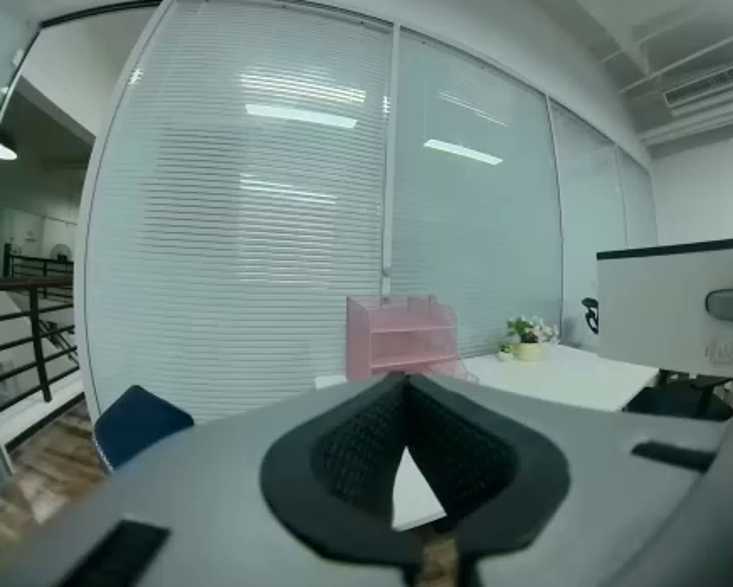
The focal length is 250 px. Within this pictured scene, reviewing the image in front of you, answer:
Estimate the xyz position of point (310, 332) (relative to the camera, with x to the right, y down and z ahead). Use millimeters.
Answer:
(-194, 135, 888)

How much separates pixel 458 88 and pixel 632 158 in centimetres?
243.5

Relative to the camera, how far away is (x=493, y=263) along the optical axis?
1.064m

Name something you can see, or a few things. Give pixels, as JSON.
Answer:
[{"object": "organizer", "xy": [400, 335]}, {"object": "notebook", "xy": [678, 308]}]

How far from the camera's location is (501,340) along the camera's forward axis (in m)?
1.104

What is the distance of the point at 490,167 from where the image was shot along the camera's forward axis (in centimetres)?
103.4

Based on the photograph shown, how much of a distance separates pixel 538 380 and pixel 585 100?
7.908 ft

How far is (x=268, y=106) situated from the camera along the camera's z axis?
30.84 inches

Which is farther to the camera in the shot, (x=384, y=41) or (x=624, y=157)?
(x=624, y=157)

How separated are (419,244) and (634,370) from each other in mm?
1013

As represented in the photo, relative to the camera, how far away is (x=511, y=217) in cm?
108.1

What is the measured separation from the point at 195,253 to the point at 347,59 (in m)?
0.991

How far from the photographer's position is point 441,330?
0.651 meters

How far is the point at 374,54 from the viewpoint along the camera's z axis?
858 millimetres

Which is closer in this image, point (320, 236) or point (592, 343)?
point (320, 236)

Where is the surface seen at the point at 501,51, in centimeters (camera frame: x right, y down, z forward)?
(82.9, -155.7, 103.7)

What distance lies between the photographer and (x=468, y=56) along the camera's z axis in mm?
970

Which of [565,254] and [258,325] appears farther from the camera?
[565,254]
